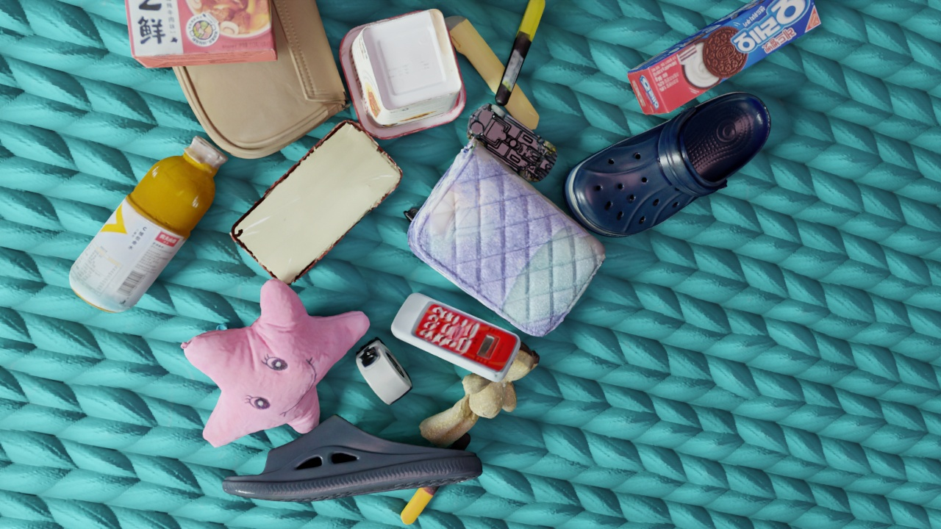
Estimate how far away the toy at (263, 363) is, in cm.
68.2
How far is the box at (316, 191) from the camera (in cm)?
68.1
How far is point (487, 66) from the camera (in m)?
0.714
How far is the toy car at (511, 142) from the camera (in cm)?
72.8
